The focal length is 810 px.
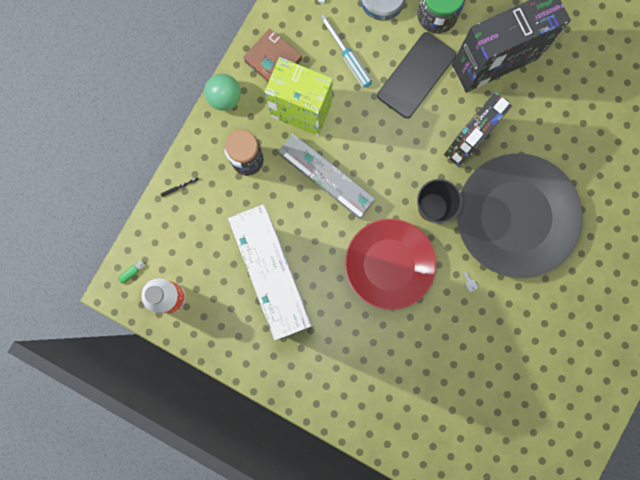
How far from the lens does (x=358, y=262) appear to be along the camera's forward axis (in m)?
1.472

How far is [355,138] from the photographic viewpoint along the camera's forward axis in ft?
4.936

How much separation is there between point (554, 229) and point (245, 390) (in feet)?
2.073

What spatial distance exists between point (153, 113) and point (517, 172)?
1.158 metres

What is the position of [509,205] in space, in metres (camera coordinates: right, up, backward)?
(0.347, 0.063, -1.488)

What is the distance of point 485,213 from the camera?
4.876 feet

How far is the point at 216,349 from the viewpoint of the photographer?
1.465 metres

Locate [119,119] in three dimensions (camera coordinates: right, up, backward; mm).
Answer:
(-559, 336, -2264)

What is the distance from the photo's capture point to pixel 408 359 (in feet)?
4.801

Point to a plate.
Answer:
(390, 264)

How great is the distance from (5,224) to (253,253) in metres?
1.314

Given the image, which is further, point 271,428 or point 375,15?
point 271,428

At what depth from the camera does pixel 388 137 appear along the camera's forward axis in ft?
4.937

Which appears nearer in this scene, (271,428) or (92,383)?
(92,383)

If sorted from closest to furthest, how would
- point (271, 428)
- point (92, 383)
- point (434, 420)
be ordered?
point (92, 383)
point (434, 420)
point (271, 428)

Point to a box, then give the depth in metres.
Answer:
(270,272), 1.168 metres

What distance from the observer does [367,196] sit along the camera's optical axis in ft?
4.783

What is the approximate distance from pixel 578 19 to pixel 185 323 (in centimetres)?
92.5

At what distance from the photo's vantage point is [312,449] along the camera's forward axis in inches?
74.07
